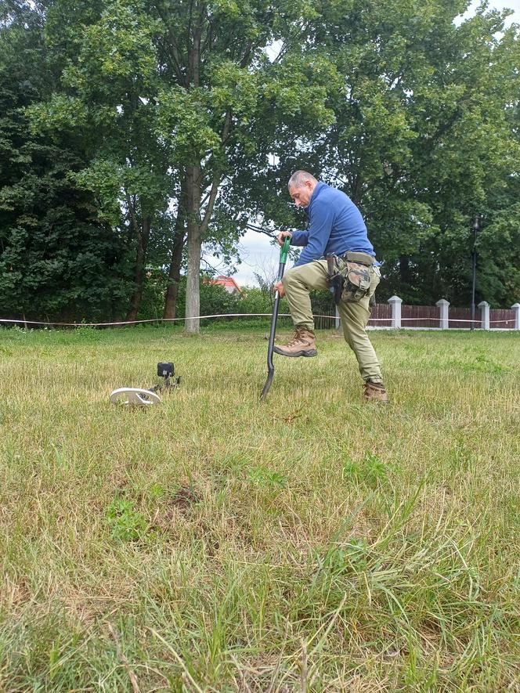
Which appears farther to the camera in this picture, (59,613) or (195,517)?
(195,517)

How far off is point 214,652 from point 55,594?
589 millimetres

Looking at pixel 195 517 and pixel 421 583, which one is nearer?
pixel 421 583

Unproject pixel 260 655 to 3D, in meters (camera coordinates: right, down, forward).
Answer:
(0.00, 0.81, 1.30)

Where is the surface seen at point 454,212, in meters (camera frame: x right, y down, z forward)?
(7.78, -5.35, 19.91)

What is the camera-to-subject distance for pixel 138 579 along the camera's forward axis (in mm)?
1603

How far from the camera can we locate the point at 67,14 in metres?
14.9

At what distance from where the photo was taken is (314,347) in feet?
15.7

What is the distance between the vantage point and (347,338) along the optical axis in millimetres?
4895

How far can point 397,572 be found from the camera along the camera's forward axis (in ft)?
5.32

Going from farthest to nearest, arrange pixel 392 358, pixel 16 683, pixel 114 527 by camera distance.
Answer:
1. pixel 392 358
2. pixel 114 527
3. pixel 16 683

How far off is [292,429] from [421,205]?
16.5 metres

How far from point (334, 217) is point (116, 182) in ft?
35.3

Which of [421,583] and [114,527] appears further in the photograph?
[114,527]

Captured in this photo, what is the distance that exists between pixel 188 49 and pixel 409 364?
13789 mm

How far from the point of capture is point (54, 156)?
63.8 feet

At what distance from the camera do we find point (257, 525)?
1.97 metres

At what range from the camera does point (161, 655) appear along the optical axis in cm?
126

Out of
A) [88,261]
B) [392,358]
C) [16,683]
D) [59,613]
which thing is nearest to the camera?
[16,683]

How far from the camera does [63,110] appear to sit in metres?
14.1

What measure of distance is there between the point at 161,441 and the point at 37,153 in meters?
20.2

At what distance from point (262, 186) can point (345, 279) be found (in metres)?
14.2

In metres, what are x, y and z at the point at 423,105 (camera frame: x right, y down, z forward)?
(5.64, -8.33, 17.20)
